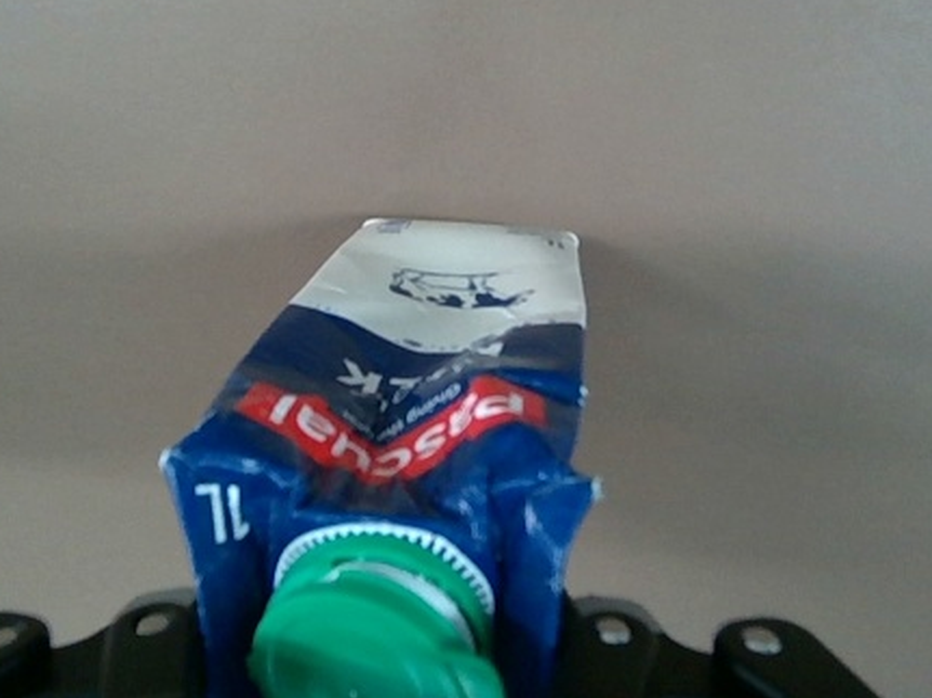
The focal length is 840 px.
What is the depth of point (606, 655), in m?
0.111
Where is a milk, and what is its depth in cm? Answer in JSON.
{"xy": [409, 405], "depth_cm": 14.4}
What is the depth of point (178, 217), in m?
0.313
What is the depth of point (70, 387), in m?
0.329
